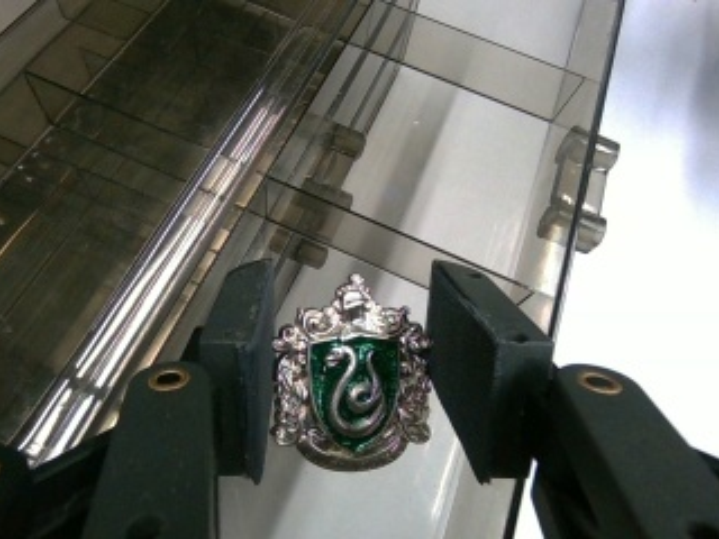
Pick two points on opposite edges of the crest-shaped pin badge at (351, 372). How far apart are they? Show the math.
Physical size ≈ 2.7 cm
Edges: (277, 372), (425, 372)
Size in pixels = 425 − 277 = 148 px
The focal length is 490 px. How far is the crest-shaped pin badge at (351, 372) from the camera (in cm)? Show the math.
Depth = focal length × physical size ÷ size in pixels = 490 × 2.7 ÷ 148 = 8.9 cm
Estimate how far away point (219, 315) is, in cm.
8.0
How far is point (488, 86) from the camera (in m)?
0.146
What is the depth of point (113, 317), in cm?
7.9
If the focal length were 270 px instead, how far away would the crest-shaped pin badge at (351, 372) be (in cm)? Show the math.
Depth = focal length × physical size ÷ size in pixels = 270 × 2.7 ÷ 148 = 4.9 cm
